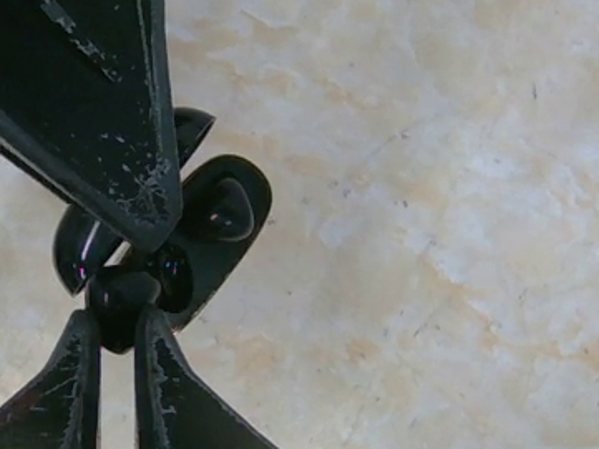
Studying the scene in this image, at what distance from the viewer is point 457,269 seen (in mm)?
357

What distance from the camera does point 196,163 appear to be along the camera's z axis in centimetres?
33.4

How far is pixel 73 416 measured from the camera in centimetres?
8.4

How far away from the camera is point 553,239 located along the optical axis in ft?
1.210

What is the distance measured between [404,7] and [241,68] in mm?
85

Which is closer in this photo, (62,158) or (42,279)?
(62,158)

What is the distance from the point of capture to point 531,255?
36.6 cm

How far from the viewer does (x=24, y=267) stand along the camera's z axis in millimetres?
313

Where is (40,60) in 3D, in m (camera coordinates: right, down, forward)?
(-0.048, -0.031, 0.126)

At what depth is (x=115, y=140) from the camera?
0.459 feet

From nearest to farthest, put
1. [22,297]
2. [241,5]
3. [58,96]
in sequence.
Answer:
[58,96]
[22,297]
[241,5]

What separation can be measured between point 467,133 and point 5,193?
0.722 ft

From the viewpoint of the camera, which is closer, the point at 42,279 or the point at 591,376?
the point at 42,279

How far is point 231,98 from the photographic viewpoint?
0.342 m

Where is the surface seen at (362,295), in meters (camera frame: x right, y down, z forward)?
(0.027, 0.033, 0.346)

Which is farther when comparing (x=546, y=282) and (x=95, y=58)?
(x=546, y=282)

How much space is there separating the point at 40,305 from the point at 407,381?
0.172 m

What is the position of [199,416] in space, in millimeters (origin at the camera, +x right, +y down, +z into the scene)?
(-12, 24, 88)

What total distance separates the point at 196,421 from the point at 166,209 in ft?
0.234

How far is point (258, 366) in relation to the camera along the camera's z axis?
0.332 m

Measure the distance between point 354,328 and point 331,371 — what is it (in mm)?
23

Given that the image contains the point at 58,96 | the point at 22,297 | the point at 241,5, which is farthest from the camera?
the point at 241,5

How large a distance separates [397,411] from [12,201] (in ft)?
0.662
